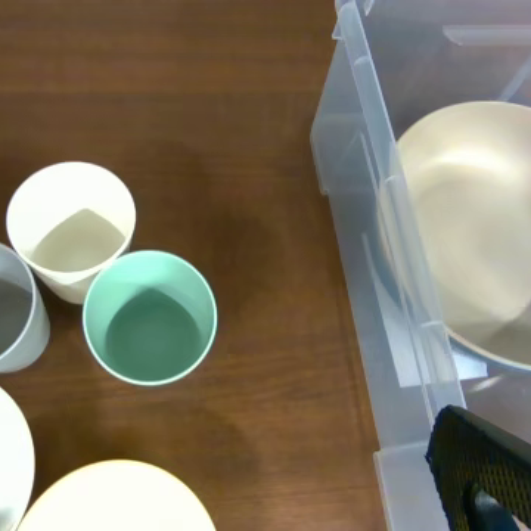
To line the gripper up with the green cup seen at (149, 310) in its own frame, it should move 4 cm to the left and 11 cm down.
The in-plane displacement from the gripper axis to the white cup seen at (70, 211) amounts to 10 cm to the left and 4 cm down.
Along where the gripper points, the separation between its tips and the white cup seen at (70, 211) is 25 cm.
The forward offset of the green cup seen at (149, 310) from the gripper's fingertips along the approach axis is 23 cm.
